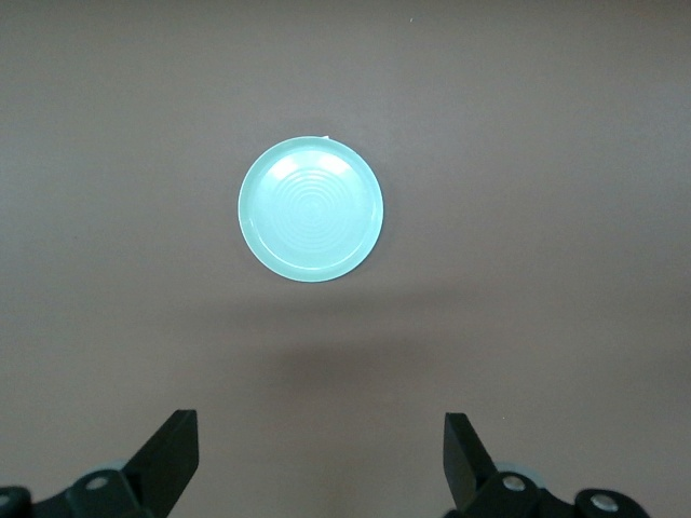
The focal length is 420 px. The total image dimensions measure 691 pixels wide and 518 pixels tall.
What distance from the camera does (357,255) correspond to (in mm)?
546

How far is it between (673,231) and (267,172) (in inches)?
21.36

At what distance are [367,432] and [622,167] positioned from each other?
1.615 feet

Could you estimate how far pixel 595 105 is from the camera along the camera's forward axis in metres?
0.532

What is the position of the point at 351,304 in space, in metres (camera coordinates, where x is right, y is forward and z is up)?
(0.003, 0.562, -0.055)

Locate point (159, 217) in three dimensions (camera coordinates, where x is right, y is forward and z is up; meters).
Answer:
(-0.247, 0.544, 0.060)

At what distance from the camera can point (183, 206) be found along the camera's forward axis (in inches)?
21.36

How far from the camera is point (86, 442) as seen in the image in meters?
0.582

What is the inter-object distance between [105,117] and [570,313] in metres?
0.663

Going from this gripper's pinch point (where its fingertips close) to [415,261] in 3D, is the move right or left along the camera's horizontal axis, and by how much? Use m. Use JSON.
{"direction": "right", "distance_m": 0.098}

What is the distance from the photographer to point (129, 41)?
0.515 m

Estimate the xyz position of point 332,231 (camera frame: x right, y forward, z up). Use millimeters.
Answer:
(-22, 545, 42)

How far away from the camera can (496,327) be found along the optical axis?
56.7cm

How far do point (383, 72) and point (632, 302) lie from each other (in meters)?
0.453

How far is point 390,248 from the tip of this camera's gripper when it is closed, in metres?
0.403

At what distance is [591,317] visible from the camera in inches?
22.34

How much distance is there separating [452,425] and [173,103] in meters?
0.530

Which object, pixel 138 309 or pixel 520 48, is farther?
pixel 138 309

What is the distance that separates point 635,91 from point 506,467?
1.749ft

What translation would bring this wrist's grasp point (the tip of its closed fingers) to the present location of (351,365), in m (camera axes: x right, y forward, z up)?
(0.014, 0.408, -0.077)

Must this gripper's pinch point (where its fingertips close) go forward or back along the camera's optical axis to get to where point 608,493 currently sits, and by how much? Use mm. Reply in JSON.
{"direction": "back", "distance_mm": 68}

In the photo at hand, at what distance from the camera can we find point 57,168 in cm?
53.4

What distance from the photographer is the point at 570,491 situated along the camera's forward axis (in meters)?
0.599

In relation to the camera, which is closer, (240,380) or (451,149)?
(451,149)
